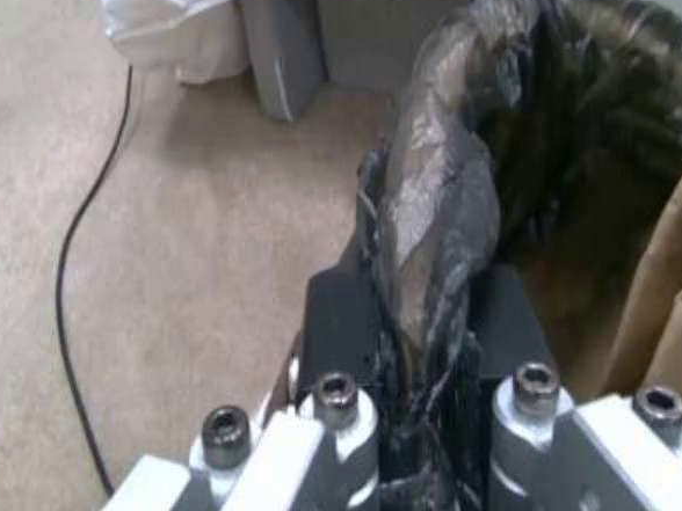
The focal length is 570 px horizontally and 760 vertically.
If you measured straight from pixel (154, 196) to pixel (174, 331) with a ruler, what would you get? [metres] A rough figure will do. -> 0.20
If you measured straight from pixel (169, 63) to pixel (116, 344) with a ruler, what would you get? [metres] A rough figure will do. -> 0.33
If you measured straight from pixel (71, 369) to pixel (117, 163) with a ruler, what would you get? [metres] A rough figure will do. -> 0.29
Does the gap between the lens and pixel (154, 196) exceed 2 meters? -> No
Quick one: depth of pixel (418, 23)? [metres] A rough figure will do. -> 0.78
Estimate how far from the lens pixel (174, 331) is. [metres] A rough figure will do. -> 0.68
